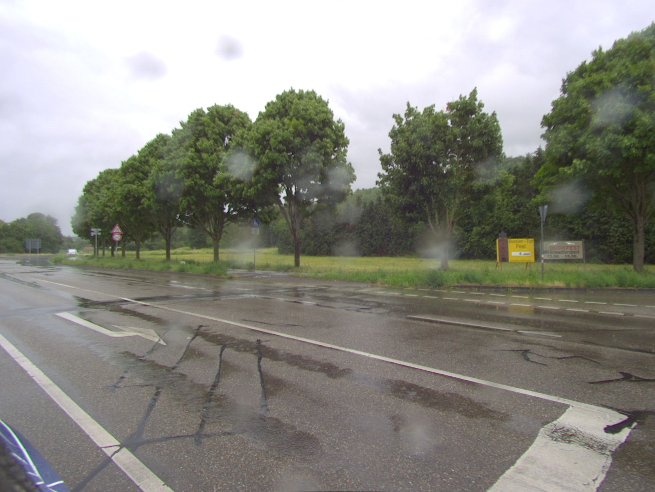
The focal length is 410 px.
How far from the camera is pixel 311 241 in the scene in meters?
70.1

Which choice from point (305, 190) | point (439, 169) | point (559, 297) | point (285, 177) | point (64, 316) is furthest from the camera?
point (285, 177)

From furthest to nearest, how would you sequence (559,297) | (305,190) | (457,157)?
(305,190) > (457,157) > (559,297)

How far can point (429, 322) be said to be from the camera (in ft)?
71.6

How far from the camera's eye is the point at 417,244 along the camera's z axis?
53.7 m

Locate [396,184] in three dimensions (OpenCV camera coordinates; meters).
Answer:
(3.78, -3.30, 22.30)

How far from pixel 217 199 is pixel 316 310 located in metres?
20.9

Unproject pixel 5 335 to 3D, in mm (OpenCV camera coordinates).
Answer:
(-5430, 1457, 7149)

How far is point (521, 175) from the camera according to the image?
45.3 metres

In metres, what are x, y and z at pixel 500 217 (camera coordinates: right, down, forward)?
(18.87, -2.97, 43.68)

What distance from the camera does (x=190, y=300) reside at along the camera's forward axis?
38.8 feet

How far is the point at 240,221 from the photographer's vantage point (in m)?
32.1

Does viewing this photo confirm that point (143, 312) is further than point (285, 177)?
No

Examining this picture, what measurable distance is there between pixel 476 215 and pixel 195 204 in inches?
938

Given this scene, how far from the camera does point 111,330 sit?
1328 inches

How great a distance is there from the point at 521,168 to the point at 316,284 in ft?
125

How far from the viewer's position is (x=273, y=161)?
73.8ft

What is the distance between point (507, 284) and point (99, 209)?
4537 centimetres

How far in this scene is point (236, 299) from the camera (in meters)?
11.8

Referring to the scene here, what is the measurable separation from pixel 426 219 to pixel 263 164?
929 centimetres

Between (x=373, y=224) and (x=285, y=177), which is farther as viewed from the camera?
(x=373, y=224)

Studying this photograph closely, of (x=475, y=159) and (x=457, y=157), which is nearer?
(x=475, y=159)

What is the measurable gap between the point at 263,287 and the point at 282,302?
4.97 m
